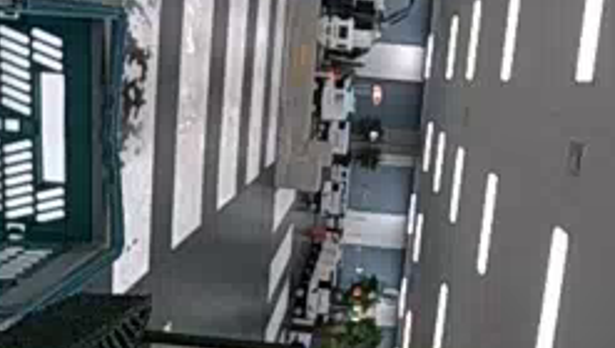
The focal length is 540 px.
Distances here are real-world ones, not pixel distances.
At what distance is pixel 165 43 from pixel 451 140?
758.6cm

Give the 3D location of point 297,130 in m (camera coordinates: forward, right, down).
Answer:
(7.275, -0.119, -0.592)

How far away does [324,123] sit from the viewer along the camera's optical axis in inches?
386.28

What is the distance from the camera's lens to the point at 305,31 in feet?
23.66

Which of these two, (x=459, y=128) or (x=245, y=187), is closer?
(x=245, y=187)

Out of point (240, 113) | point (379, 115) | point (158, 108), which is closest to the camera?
point (158, 108)

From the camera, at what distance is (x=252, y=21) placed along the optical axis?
465.1cm

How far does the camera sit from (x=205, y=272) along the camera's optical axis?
4.11 meters

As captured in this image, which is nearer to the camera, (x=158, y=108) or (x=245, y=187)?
(x=158, y=108)

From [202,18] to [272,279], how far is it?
4.75 metres

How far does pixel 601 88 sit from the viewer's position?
11.788 feet

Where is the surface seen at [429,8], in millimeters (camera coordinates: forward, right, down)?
(12410, 2897, -3931)

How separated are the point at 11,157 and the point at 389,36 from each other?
12981 millimetres

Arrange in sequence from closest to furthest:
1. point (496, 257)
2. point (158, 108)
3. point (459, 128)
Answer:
point (158, 108)
point (496, 257)
point (459, 128)

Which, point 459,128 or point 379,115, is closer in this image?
point 459,128

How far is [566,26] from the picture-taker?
4397mm

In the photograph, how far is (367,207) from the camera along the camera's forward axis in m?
13.78

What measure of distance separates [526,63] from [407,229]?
850.4 centimetres

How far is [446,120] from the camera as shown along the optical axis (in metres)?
10.28

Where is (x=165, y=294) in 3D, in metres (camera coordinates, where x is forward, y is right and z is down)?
(3.317, -0.831, 0.711)

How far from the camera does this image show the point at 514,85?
592.7cm

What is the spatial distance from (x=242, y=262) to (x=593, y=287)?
318.1cm

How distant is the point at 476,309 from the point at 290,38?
13.400 feet
